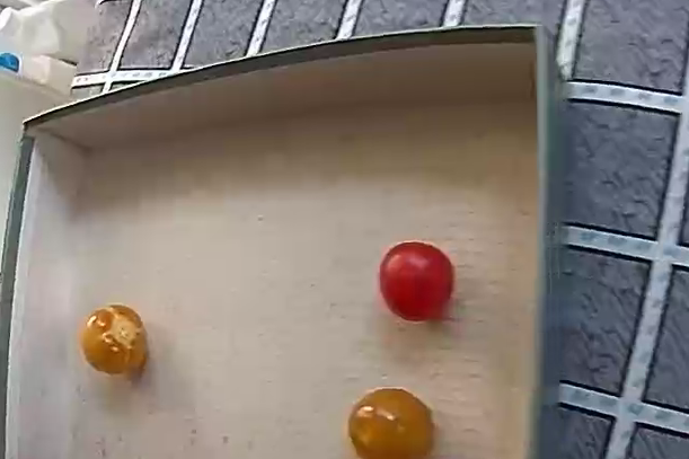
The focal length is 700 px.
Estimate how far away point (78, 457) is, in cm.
26.2
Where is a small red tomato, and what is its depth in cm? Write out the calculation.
Pixel: (413, 272)
Opposite edges: (416, 241), (416, 320)
Size in the image = 320 - 241 = 79 px
Actual size ≈ 2.2 cm
Distance = focal length × actual size / size in the image = 700 × 2.2 / 79 = 19.5 cm
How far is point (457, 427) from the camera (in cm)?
19.7
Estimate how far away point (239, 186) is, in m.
0.24
